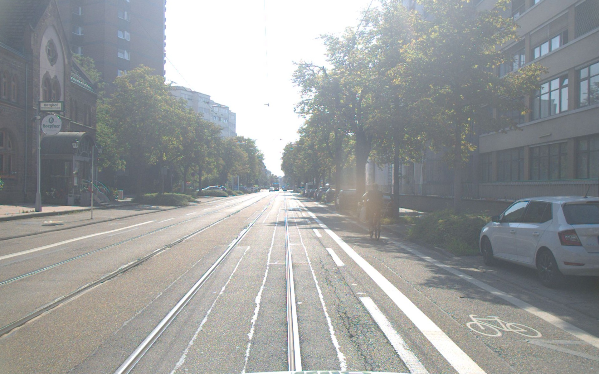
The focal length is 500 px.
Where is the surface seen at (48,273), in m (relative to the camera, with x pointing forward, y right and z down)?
(8.73, -4.43, 1.48)

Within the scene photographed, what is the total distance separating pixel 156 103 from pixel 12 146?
12650 mm

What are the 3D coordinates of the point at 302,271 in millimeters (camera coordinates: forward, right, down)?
(9151, -29, 1526)

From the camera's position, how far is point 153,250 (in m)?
11.8

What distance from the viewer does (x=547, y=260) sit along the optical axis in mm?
8527

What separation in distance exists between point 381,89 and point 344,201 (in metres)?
17.3

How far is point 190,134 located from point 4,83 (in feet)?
56.6

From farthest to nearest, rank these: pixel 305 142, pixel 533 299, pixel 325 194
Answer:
pixel 305 142 > pixel 325 194 > pixel 533 299

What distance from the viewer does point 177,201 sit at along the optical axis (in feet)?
134

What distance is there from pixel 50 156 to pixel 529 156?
3276 centimetres

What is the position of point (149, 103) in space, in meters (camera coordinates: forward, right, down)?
(39.63, -12.18, -6.05)

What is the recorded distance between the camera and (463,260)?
1162 centimetres

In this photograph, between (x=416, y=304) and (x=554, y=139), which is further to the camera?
(x=554, y=139)

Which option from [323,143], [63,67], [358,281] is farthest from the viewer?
[323,143]

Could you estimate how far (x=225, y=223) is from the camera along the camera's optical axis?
20705 mm

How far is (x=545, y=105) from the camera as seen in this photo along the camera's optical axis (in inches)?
1421

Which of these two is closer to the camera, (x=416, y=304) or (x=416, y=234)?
(x=416, y=304)

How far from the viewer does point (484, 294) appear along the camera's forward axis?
24.6 ft

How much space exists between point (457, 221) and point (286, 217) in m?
13.4

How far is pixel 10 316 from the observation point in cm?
588

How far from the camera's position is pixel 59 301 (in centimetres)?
657

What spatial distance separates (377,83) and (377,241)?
10319mm

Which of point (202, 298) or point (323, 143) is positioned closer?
point (202, 298)
